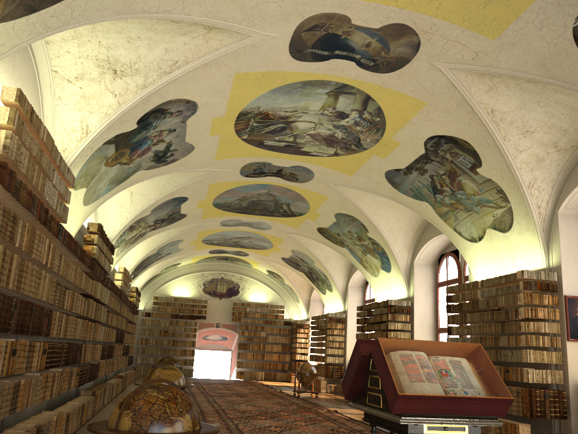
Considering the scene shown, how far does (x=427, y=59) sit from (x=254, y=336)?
1105 inches

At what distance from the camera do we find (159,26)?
9.07 metres

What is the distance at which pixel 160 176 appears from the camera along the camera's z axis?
55.8ft

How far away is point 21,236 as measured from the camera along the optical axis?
7.44 m

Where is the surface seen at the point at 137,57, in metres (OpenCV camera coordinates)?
(-2.73, -2.86, 9.84)

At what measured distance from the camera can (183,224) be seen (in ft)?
77.3

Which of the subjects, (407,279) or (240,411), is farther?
(407,279)

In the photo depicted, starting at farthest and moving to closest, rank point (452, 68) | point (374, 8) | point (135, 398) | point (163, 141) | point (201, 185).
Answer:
point (201, 185) → point (163, 141) → point (452, 68) → point (374, 8) → point (135, 398)

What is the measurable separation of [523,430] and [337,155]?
332 inches

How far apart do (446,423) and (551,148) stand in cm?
851

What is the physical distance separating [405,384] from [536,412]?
7522 millimetres

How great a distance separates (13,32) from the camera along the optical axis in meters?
6.46

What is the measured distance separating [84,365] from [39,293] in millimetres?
7093

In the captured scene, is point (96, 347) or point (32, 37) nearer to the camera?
point (32, 37)

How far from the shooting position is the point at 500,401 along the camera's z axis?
545 centimetres

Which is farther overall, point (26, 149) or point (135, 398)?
point (26, 149)

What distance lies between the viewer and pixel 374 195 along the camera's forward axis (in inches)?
711

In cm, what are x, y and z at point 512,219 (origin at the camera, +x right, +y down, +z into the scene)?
(549, 7, 1328)

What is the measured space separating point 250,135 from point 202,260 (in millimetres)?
22127

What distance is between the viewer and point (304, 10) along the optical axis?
923cm

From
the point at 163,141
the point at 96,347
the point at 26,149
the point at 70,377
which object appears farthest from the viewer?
the point at 96,347

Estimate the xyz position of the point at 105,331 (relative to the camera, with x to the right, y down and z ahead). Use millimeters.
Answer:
(-5950, 3727, 17655)

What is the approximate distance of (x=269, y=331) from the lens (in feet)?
115
